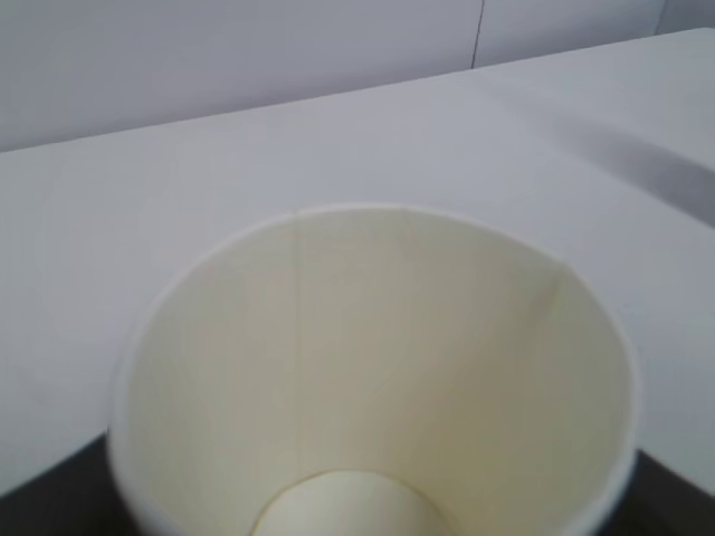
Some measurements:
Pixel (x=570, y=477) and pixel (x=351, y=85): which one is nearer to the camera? Pixel (x=570, y=477)
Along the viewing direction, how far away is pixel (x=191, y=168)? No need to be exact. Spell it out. Two hundred seventy-seven millimetres
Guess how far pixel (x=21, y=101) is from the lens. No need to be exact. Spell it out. Two hundred eighty millimetres
